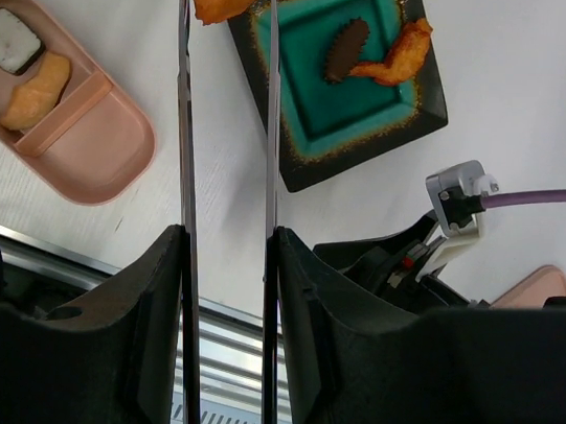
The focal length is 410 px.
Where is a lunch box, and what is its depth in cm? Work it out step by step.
Location: (107, 136)
Opposite edges: (1, 140), (83, 49)
Span in the image = √((83 - 1)² + (140 - 49)²) = 122 px
Physical span ≈ 10.5 cm
Depth = focal length · physical span / span in the image = 410 · 10.5 / 122 = 35.3 cm
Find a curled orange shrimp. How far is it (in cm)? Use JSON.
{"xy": [394, 56], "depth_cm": 42.6}
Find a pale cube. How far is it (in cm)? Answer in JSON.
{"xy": [8, 40], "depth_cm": 32.8}
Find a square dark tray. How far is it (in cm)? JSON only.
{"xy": [353, 150], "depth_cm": 43.9}
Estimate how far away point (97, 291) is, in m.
0.088
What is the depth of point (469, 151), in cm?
50.6
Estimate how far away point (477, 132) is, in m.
0.503
